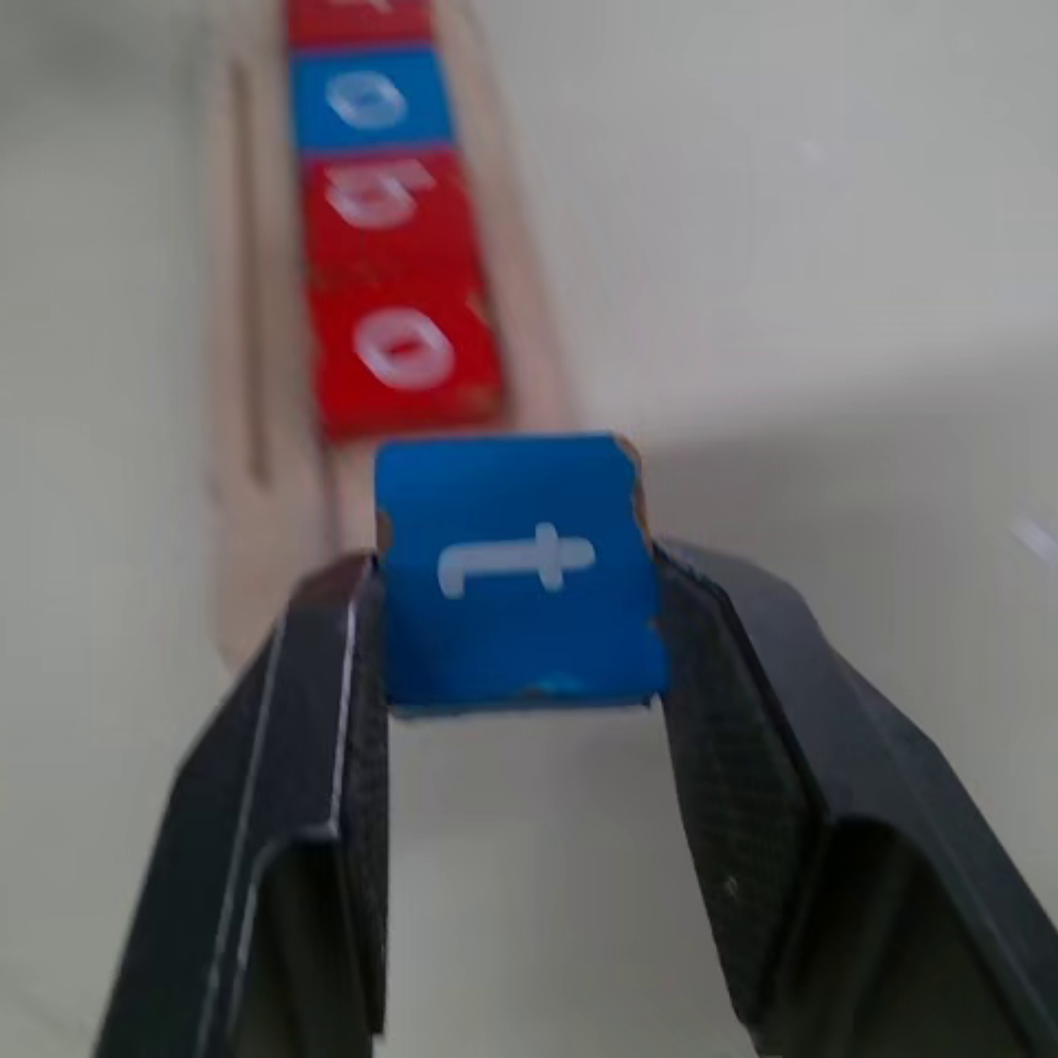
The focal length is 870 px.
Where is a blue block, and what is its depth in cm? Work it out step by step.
Pixel: (514, 538)
Endpoints: (385, 579), (653, 564)
Size in the image = sqrt((653 - 385)^2 + (579 - 564)^2) = 268 px
Real size ≈ 2.9 cm
Depth = focal length * real size / size in the image = 870 * 2.9 / 268 = 9.4 cm
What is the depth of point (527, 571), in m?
0.094
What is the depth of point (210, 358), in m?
0.153
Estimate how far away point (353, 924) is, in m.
0.064
